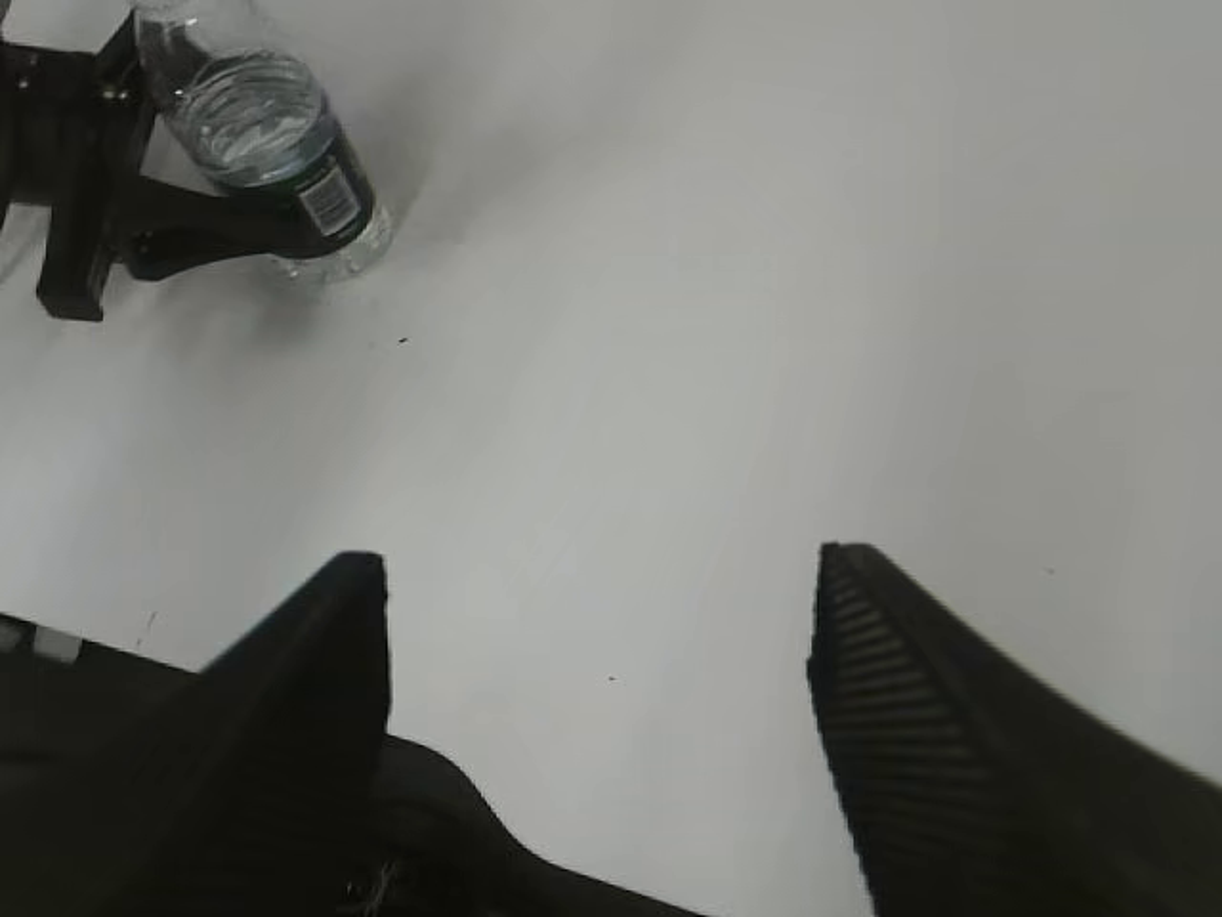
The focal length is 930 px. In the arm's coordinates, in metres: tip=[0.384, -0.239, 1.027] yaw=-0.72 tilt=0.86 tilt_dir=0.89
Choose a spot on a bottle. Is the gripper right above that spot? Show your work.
Bottle: at (268, 142)
Going straight down, the gripper lands at: (625, 777)
Error right in the picture ≈ -0.138 m
Error up in the picture ≈ 0.234 m
Picture right, in the arm's axes = (cos(yaw), sin(yaw)) = (cos(-0.72), sin(-0.72)) = (0.752, -0.659)
Picture up, in the arm's axes = (-sin(yaw), cos(yaw)) = (0.659, 0.752)
Move = error right · picture right + error up · picture up = -0.138 · (0.752, -0.659) + 0.234 · (0.659, 0.752) = (0.050, 0.267) m
New position = tip + move = (0.384, -0.239) + (0.050, 0.267) = (0.434, 0.028) m
Distance to move = √(0.050² + 0.267²) = 0.272 m
Lined up (within 0.02 m)? 0.272 ≥ 0.02, so no
